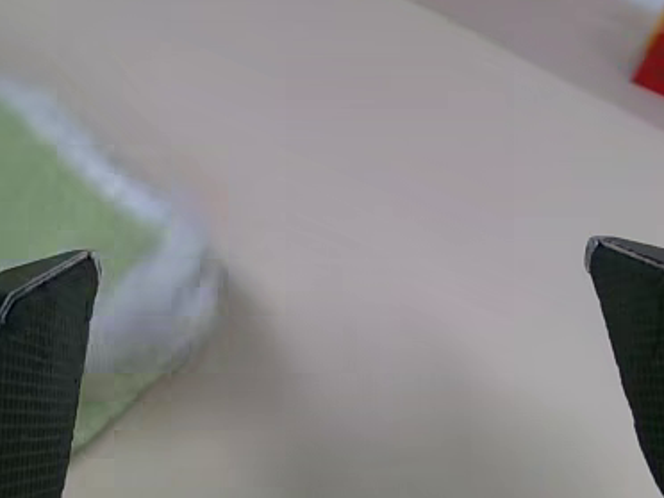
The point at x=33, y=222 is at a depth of 0.198m.
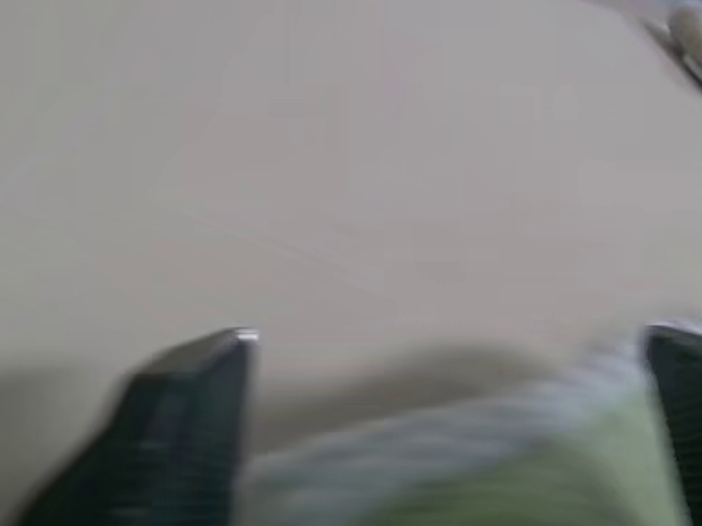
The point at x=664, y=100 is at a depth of 0.462m.
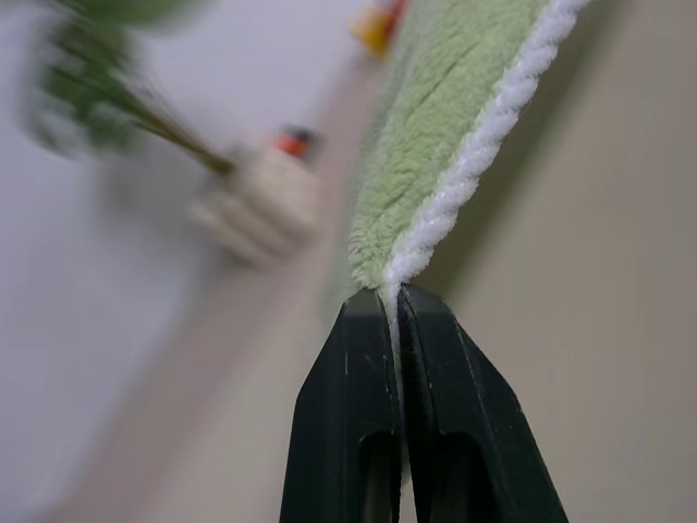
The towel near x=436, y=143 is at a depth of 0.099m.
